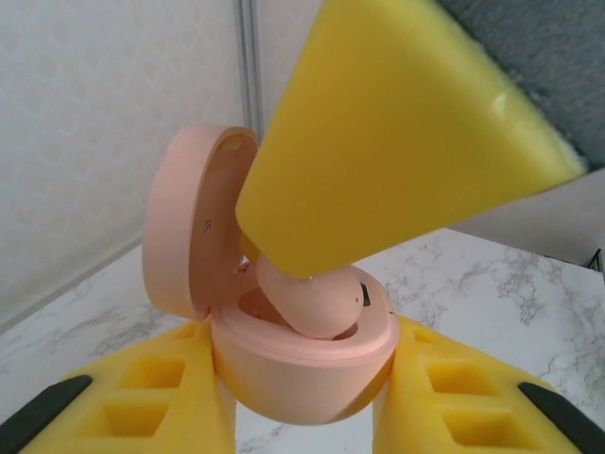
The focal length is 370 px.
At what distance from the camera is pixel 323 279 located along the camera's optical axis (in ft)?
0.203

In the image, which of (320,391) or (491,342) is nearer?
(320,391)

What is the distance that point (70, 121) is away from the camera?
515mm

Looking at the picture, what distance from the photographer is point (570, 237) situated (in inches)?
25.69

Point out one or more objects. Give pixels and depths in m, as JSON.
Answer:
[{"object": "orange-pink earbud", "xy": [317, 303], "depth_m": 0.062}, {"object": "tabletop", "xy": [501, 285], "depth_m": 0.565}, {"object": "charging case", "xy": [307, 370], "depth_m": 0.060}]

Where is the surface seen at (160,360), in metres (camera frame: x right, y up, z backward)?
(-0.025, -0.024, -0.066)

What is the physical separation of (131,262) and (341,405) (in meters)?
0.615

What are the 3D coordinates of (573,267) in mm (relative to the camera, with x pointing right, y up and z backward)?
(448, -67, -599)

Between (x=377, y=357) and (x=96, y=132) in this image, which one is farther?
(x=96, y=132)

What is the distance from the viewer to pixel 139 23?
22.05 inches

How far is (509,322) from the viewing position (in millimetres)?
505

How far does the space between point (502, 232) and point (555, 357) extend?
304 millimetres

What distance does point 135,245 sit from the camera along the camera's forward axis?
655 mm

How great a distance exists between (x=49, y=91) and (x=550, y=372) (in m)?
0.727

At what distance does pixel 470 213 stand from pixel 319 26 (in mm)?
26

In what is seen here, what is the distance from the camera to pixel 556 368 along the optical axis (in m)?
0.445

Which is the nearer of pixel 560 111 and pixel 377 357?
pixel 560 111

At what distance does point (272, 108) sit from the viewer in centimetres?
84.4
